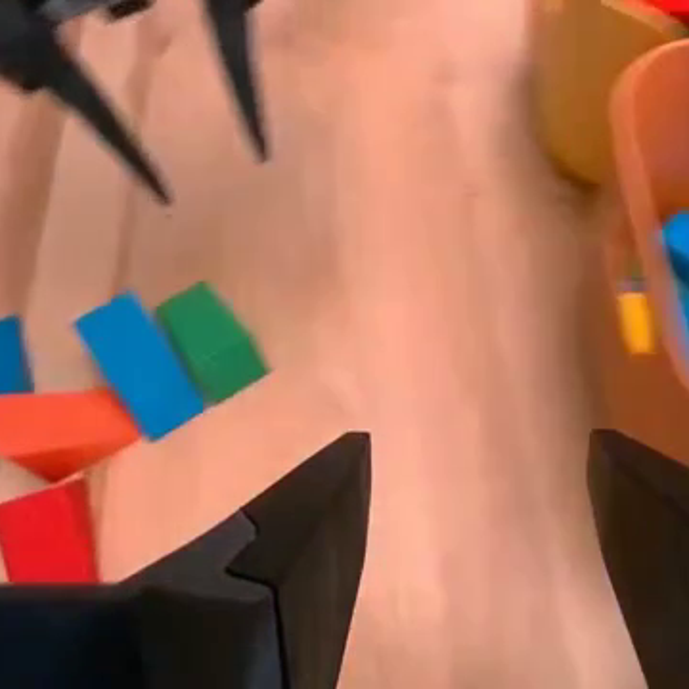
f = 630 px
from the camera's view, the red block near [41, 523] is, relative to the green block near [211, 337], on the left.
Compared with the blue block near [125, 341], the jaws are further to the right in the image.
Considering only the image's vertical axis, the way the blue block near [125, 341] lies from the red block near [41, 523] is up.
